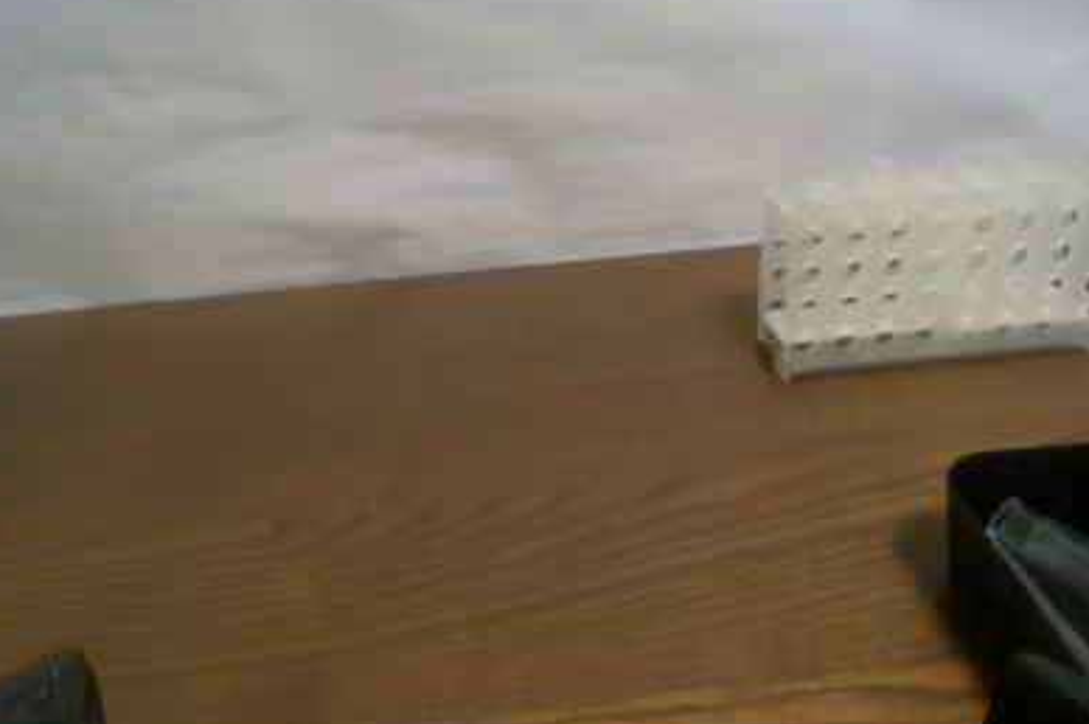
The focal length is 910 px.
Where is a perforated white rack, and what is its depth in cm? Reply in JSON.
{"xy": [927, 265], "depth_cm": 46.4}
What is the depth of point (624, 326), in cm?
55.1
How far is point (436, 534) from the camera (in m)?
0.394
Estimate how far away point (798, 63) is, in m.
0.586
